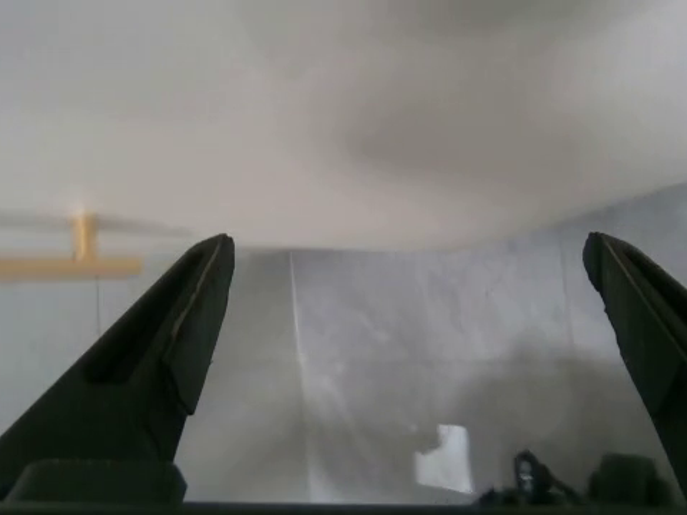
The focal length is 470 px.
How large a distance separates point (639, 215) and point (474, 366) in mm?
340

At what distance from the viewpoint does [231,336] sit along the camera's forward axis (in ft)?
2.917

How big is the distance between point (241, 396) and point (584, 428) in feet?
1.919

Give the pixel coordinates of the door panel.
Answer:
(379, 116)

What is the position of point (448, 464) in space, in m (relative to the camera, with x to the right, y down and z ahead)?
(0.183, 0.359, 0.802)

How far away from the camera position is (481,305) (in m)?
0.753

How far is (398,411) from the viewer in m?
0.874

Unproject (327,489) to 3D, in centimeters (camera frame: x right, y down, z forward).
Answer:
(-3.4, 49.7, 100.6)

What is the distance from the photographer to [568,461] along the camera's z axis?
65.5 cm

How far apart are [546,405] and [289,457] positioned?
52.8cm

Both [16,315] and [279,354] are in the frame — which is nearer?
[16,315]

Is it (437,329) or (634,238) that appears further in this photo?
(437,329)

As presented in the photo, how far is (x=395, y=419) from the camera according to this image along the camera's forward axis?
0.878 m

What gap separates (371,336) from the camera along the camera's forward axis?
0.915m

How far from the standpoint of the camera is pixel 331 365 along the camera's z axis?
38.92 inches

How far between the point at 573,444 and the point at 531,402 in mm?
78

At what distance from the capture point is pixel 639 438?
1.939 ft

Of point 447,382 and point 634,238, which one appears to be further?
point 447,382
